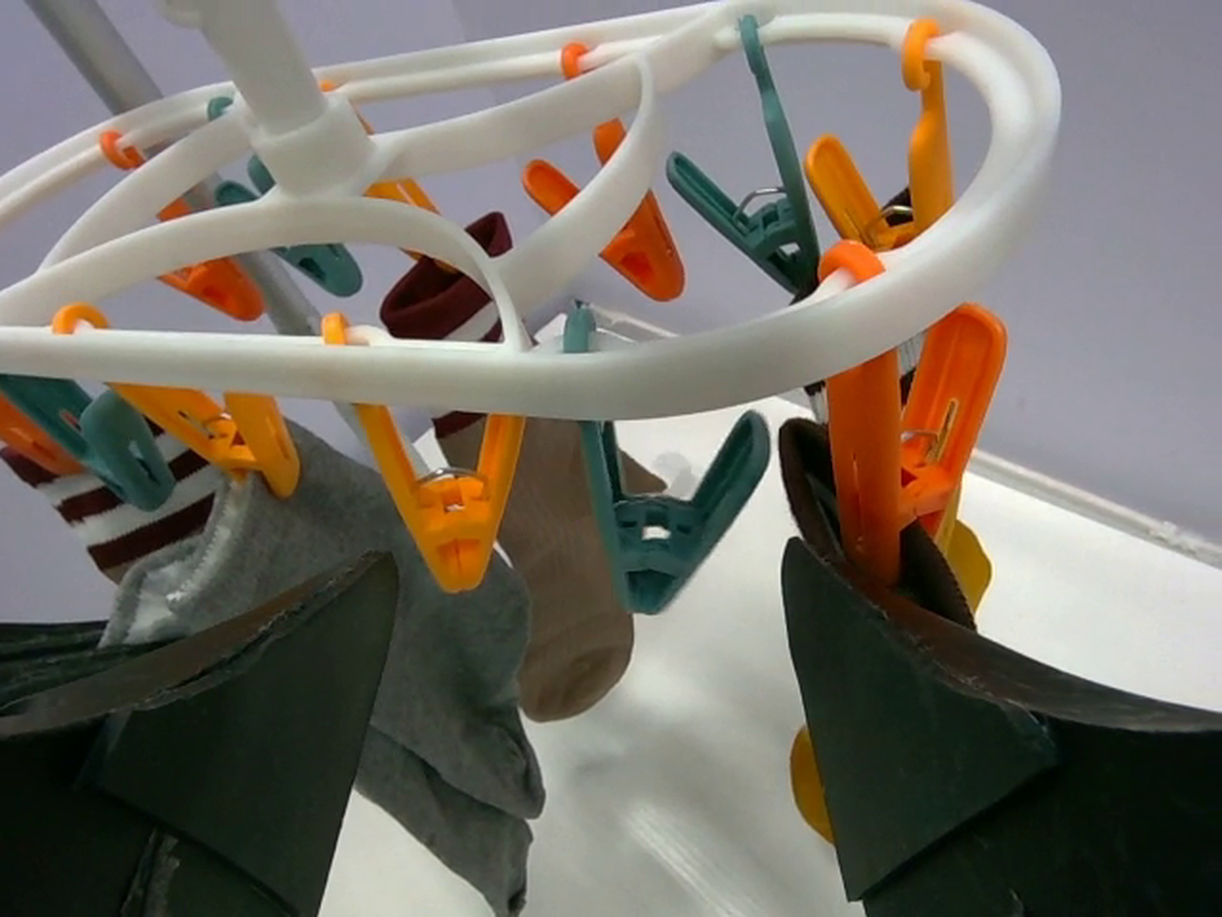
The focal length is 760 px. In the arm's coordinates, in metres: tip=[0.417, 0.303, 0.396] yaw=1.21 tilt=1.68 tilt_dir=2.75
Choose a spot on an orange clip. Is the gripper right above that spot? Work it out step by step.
Orange clip: pixel (451, 511)
Going straight down, the gripper lands at: (588, 561)
Gap right in the picture ≈ -0.030 m
Gap up in the picture ≈ 0.018 m
Picture right, in the arm's axes = (cos(yaw), sin(yaw)) = (cos(1.21), sin(1.21)) = (0.353, 0.936)
Picture up, in the arm's axes = (-sin(yaw), cos(yaw)) = (-0.936, 0.353)
Move = gap right * picture right + gap up * picture up = -0.030 * (0.353, 0.936) + 0.018 * (-0.936, 0.353) = (-0.027, -0.022) m
Target = tip + move = (0.417, 0.303) + (-0.027, -0.022) = (0.390, 0.281) m
Length of the move = sqrt((-0.027)^2 + (-0.022)^2) = 0.035 m
Lined up (within 0.02 m)? 0.035 >= 0.02, so no
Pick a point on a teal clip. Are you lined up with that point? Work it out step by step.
Teal clip: pixel (659, 535)
Going straight down, the gripper lands at: (588, 561)
Gap right in the picture ≈ 0.015 m
Gap up in the picture ≈ -0.004 m
Picture right, in the arm's axes = (cos(yaw), sin(yaw)) = (cos(1.21), sin(1.21)) = (0.353, 0.936)
Picture up, in the arm's axes = (-sin(yaw), cos(yaw)) = (-0.936, 0.353)
Move = gap right * picture right + gap up * picture up = 0.015 * (0.353, 0.936) + (-0.004) * (-0.936, 0.353) = (0.009, 0.013) m
Target = tip + move = (0.417, 0.303) + (0.009, 0.013) = (0.426, 0.316) m
Length of the move = sqrt(0.009^2 + 0.013^2) = 0.016 m
Lined up (within 0.02 m)? 0.016 < 0.02, so yes
